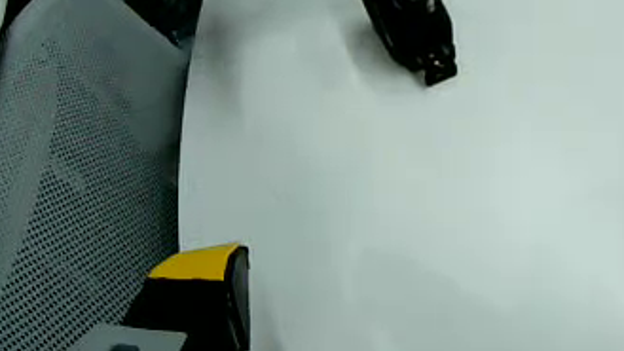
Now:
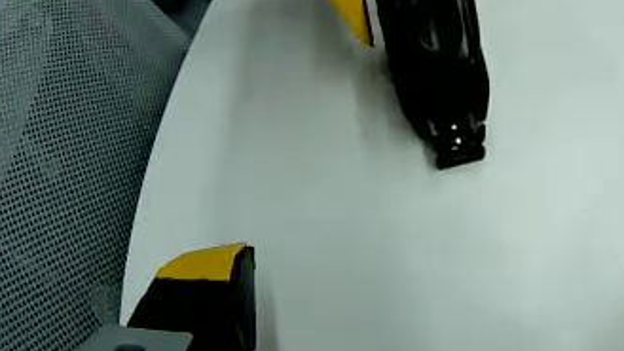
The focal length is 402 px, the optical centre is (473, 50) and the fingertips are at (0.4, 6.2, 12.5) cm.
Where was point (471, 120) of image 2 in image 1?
[444, 49]
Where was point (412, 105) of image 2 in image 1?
[400, 49]
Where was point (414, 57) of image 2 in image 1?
[394, 14]
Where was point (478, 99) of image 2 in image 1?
[446, 34]
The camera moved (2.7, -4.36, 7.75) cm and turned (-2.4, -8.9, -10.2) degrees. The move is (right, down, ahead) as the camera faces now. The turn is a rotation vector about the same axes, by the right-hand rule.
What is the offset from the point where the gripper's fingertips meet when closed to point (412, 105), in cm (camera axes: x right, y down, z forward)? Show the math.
Match in image 1: (400, 49)
Lens distortion: small
With the camera's turn undone = (400, 49) rotated by (2.4, 8.9, 10.2) degrees = (466, 25)
Disparity in y = 25 - 105 = -80 px
Pixels from centre = 25 - 50 = -25 px
Depth = (focal length * move down - pixels from centre * move ahead) / disparity = (402 * (-4.36) - (-25) * 7.75) / (-80) = (-1752.72 - (-193.75)) / (-80) = -1558.97 / (-80) = 19.5 cm
Right of the camera = (x - centre x) * depth / focal length = (412 - 473) * 19.5 / 402 = -3.0 cm
Down from the camera = (y - centre y) * depth / focal length = (105 - 50) * 19.5 / 402 = 2.7 cm
From the fingertips = (right, down, depth) - fingertips = (-3.0, 2.7, 19.5) - (0.4, 6.2, 12.5) = (-3.4, -3.5, 7.0) cm
Between the fingers? no
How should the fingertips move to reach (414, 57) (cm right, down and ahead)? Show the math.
Match in image 1: (394, 14)
Lens distortion: small
With the camera's turn undone = (394, 14) rotated by (2.4, 8.9, 10.2) degrees = (466, -10)
Disparity in y = -10 - 57 = -67 px
Pixels from centre = -10 - 50 = -60 px
Depth = (focal length * move down - pixels from centre * move ahead) / disparity = (402 * (-4.36) - (-60) * 7.75) / (-67) = (-1752.72 - (-465)) / (-67) = -1287.72 / (-67) = 19.2 cm
Right of the camera = (x - centre x) * depth / focal length = (414 - 473) * 19.2 / 402 = -2.8 cm
Down from the camera = (y - centre y) * depth / focal length = (57 - 50) * 19.2 / 402 = 0.3 cm
From the fingertips = (right, down, depth) - fingertips = (-2.8, 0.3, 19.2) - (0.4, 6.2, 12.5) = (-3.2, -5.9, 6.7) cm
Between the fingers? no
